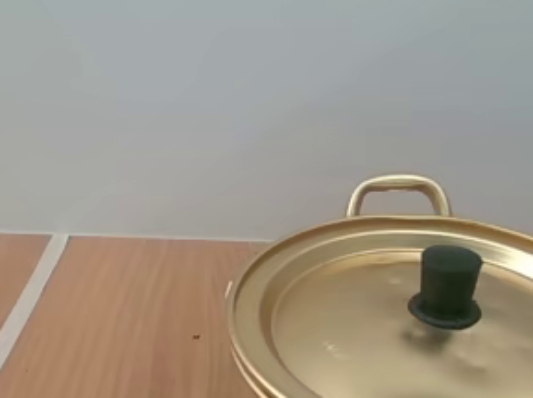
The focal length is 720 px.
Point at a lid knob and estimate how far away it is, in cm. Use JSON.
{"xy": [450, 286], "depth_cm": 26.7}
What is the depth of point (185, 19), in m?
0.427
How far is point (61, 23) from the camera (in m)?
0.431
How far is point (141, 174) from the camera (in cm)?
48.0
